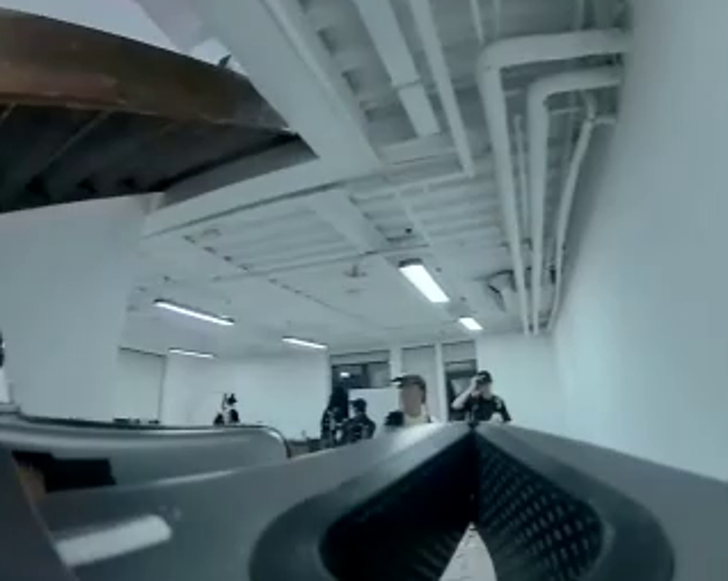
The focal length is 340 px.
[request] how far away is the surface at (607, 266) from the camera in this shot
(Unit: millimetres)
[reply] 1431 millimetres
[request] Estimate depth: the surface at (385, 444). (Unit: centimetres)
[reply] 10.1 centimetres
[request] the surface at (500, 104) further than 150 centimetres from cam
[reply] No
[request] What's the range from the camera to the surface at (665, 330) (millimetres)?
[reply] 844 millimetres
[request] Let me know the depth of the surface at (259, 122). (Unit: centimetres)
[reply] 124.2 centimetres
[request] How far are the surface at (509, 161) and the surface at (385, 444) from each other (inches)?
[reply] 58.7 inches
